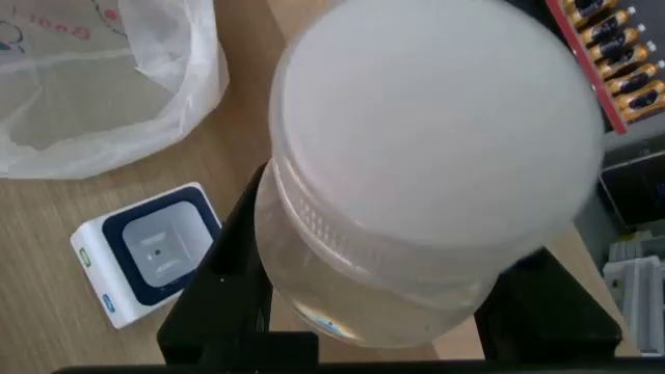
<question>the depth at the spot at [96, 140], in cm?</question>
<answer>32.3 centimetres</answer>
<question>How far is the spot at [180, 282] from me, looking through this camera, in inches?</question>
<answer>11.9 inches</answer>
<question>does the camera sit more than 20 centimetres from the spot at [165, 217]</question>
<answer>yes</answer>
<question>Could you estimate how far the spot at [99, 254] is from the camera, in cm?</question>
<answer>28.1 centimetres</answer>
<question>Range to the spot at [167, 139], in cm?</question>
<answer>34.4 centimetres</answer>
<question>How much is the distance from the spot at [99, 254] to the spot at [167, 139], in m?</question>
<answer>0.125 metres</answer>
